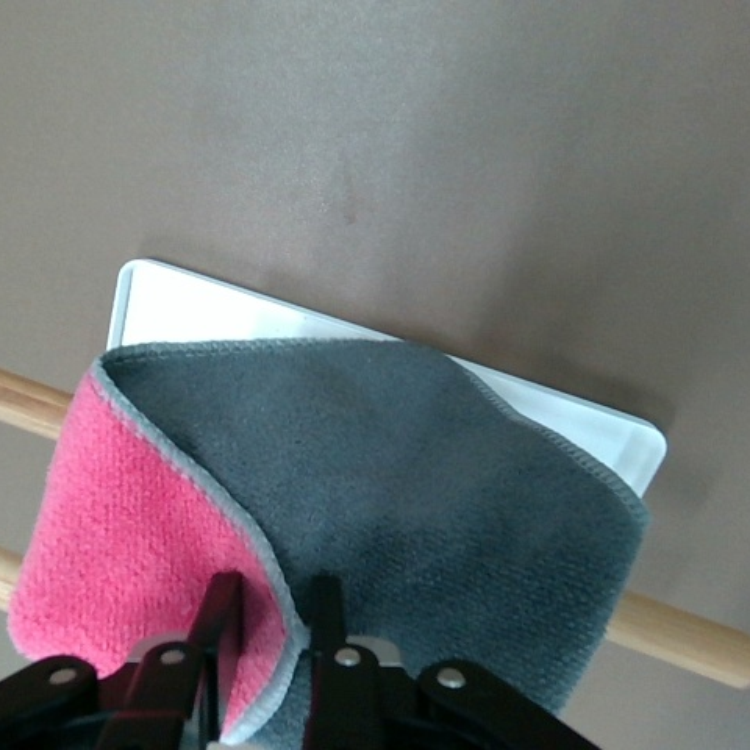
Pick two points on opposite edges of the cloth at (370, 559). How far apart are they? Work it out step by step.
True size ~ 14.7 cm
Edge pixels: (55, 454), (601, 636)
Apparent size = sqrt((601 - 55)**2 + (636 - 454)**2) = 576 px
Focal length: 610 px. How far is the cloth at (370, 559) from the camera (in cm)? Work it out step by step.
Distance = focal length * true size / apparent size = 610 * 14.7 / 576 = 15.6 cm
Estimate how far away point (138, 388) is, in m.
0.170
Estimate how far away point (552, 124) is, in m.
0.221
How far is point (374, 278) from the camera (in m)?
0.251
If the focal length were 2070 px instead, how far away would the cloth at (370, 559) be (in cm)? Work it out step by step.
Distance = focal length * true size / apparent size = 2070 * 14.7 / 576 = 52.8 cm
